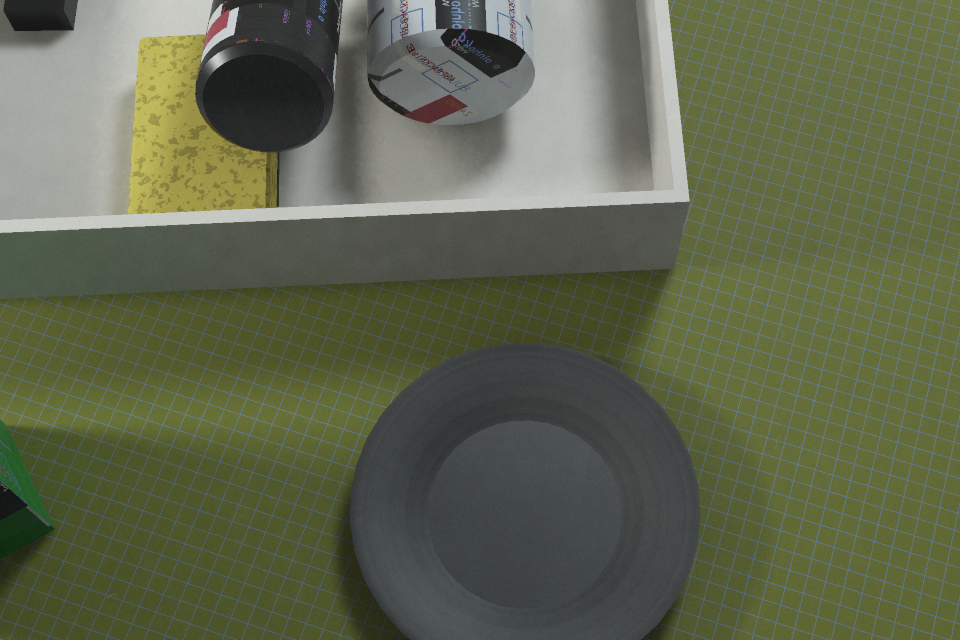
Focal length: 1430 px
Guess how far pixel x=755, y=612 is from the lens.
A: 26.9 in
B: 13.4 in
C: 108.0 in
D: 53.9 in
A
What's the as-the-crow-flies distance from the plate at x=525, y=501 to pixel x=635, y=613?
A: 3.1 in
B: 4.8 in
A
What's the depth to the plate at x=525, y=501?
A: 27.7 in
B: 60.4 in
C: 12.7 in
A
Give me the depth of pixel x=778, y=164.
A: 30.7 in
B: 14.0 in
A
